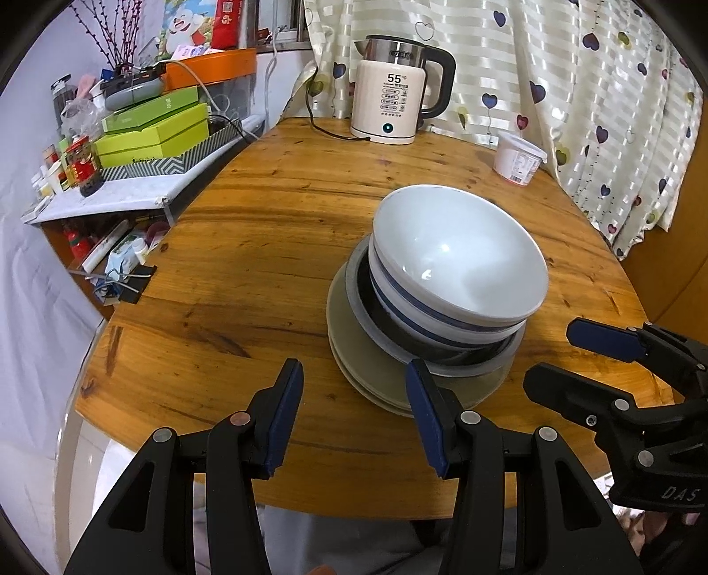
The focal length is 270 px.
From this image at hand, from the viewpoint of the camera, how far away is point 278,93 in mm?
595

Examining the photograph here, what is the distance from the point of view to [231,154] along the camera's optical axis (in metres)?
0.509

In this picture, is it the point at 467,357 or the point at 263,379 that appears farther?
the point at 263,379

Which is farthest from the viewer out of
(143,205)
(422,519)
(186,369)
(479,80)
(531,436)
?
(479,80)

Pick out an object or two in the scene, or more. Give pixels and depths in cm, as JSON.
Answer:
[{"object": "round wooden tabletop", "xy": [266, 248], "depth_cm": 26.9}, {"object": "white tub", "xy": [518, 157], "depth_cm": 41.2}, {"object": "banded bowl", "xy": [412, 310], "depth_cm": 12.8}, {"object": "kettle", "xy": [394, 89], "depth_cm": 40.2}]

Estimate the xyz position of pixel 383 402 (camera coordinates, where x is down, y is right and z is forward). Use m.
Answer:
(0.069, 0.021, 0.169)

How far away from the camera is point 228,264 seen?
253 mm

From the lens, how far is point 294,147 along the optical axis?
44.8 cm

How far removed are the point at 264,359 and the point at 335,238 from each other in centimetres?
15.1

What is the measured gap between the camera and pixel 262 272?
250 mm

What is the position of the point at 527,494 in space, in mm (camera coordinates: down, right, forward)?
(58, 52, 51)

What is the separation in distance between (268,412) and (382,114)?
547 mm

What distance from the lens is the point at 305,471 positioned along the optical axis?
0.148 m

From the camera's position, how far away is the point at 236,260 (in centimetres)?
25.6

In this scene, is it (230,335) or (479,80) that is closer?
(230,335)

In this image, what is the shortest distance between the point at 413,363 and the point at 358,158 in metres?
0.414

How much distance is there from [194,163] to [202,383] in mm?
425

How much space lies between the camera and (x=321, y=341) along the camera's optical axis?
0.690 ft
